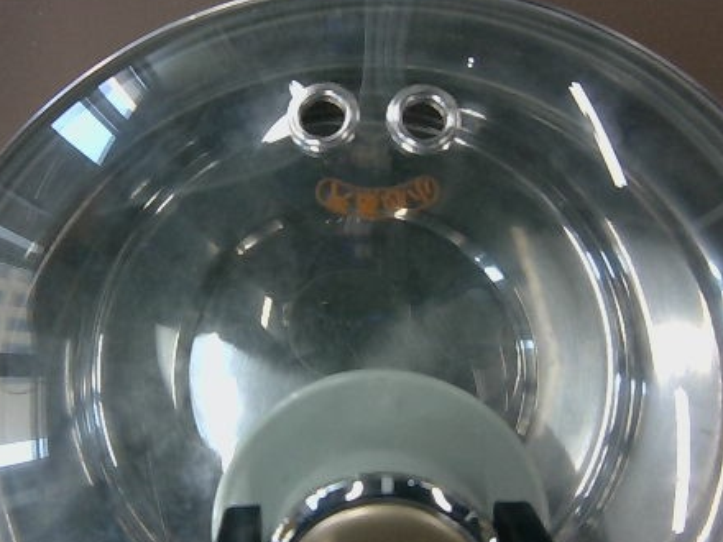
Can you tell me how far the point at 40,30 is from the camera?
0.996 ft

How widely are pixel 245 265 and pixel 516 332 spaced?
4.01 inches

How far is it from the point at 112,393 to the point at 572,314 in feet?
0.53

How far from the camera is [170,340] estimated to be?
269mm

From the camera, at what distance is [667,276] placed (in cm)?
23.3

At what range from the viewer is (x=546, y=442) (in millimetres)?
281

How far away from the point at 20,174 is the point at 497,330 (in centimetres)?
17.4

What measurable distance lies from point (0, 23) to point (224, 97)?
170 mm

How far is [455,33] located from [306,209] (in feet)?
0.29

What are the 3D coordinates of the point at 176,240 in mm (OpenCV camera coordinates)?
(-61, -10, 248)

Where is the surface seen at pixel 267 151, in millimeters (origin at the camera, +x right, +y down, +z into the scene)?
(-28, -36, 225)

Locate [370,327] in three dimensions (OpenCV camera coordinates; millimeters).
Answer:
(3, 21, 280)

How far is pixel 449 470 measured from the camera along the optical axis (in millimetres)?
156

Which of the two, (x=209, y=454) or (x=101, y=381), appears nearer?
(x=101, y=381)

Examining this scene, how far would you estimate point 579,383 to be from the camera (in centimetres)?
27.7

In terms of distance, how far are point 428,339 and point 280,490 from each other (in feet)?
0.45

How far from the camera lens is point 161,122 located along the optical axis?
187mm

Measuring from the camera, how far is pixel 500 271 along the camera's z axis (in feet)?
0.91

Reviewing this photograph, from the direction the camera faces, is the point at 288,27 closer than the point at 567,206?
Yes

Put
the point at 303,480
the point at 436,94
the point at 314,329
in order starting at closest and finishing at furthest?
1. the point at 303,480
2. the point at 436,94
3. the point at 314,329

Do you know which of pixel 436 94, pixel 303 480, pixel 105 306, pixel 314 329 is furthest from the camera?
pixel 314 329

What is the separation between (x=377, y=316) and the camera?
11.02 inches

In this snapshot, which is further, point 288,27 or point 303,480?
point 288,27
